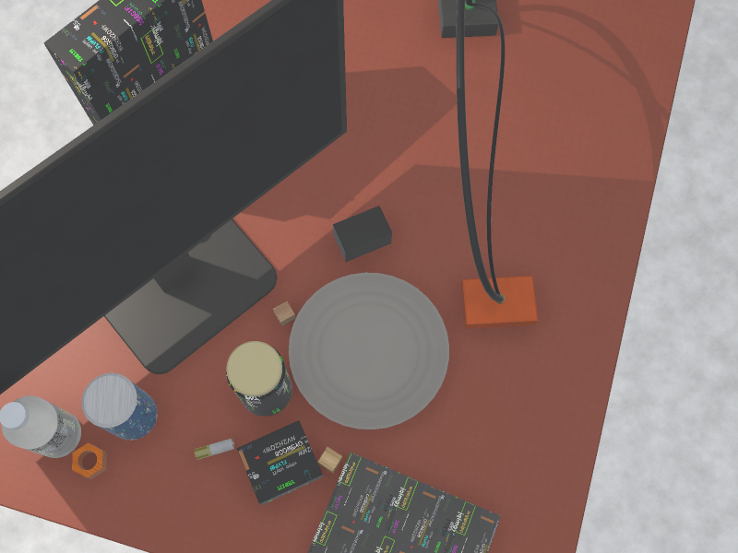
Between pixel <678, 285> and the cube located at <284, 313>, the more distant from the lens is pixel <678, 285>.
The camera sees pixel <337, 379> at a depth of 1.20 m.
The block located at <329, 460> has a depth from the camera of 1.14 m.
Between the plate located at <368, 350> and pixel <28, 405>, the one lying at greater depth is the plate located at <368, 350>.
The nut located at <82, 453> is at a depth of 1.15 m.
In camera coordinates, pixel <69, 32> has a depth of 1.00 m.
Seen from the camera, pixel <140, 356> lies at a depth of 1.20 m.
